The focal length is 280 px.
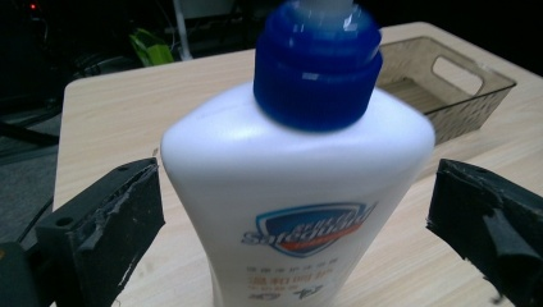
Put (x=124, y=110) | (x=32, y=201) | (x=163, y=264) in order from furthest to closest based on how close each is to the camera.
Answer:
1. (x=32, y=201)
2. (x=124, y=110)
3. (x=163, y=264)

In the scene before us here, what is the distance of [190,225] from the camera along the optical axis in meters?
0.280

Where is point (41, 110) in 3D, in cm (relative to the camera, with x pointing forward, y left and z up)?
(134.8, 112.5, 21.1)

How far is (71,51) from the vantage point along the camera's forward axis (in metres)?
1.651

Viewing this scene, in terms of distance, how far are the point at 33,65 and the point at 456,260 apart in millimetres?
1620

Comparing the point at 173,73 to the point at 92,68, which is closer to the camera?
the point at 173,73

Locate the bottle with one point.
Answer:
[295,192]

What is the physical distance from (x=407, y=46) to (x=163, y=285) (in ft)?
1.556

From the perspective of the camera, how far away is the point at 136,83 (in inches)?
18.02

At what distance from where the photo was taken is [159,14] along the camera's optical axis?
1.800 m

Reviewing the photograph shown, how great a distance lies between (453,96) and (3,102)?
1.713m

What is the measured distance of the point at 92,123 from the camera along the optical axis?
38.5 cm

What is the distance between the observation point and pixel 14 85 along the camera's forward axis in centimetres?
122.2

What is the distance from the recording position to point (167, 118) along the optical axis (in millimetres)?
399

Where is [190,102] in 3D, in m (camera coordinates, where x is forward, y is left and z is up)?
(0.427, 0.125, 0.078)

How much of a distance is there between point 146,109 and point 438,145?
1.375ft

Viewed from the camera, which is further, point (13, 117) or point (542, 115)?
point (13, 117)

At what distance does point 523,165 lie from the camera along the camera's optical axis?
0.362 metres
